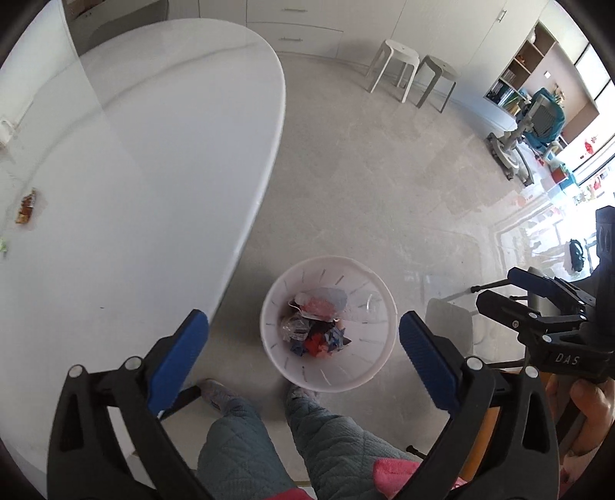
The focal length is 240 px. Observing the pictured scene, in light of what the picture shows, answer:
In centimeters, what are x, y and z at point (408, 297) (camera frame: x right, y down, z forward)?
(47.8, 21.0, 99.2)

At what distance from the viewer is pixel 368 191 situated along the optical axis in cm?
113.8

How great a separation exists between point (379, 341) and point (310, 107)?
138.9cm

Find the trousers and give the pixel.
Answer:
[238, 458]

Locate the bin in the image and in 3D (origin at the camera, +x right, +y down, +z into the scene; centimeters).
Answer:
[365, 369], at (11.6, 21.9, 38.8)

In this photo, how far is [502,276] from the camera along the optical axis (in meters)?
1.133

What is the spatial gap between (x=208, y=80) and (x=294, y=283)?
1.375 ft

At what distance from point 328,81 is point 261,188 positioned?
1.729 metres

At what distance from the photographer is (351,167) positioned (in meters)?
1.174

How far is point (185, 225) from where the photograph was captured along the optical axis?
0.199 m

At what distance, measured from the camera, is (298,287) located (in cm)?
54.1

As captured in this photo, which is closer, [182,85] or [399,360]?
[182,85]

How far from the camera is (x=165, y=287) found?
179 millimetres

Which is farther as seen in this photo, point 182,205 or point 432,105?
point 432,105

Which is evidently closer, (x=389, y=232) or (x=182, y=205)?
(x=182, y=205)

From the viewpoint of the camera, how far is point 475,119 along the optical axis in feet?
5.620

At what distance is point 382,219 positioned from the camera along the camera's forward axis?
3.599ft

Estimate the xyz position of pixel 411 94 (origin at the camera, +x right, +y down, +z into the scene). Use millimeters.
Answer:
(950, -1361, 1579)

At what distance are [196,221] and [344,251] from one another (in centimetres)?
85.9
